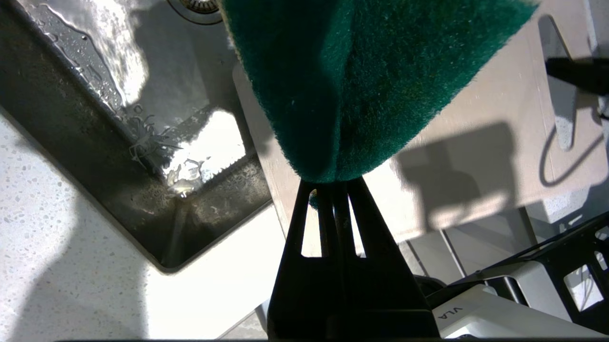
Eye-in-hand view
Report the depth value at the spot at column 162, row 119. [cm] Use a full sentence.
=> The estimated depth of the spot at column 162, row 119 from the camera is 49.9 cm.
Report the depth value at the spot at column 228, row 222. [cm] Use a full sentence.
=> The estimated depth of the spot at column 228, row 222 from the camera is 37.9 cm.
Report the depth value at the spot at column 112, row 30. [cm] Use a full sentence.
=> The estimated depth of the spot at column 112, row 30 from the camera is 45.1 cm.
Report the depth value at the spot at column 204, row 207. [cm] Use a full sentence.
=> The estimated depth of the spot at column 204, row 207 from the camera is 53.0 cm.
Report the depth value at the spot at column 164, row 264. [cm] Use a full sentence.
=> The estimated depth of the spot at column 164, row 264 from the camera is 35.5 cm.
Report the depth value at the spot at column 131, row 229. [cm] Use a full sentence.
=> The estimated depth of the spot at column 131, row 229 from the camera is 34.4 cm.
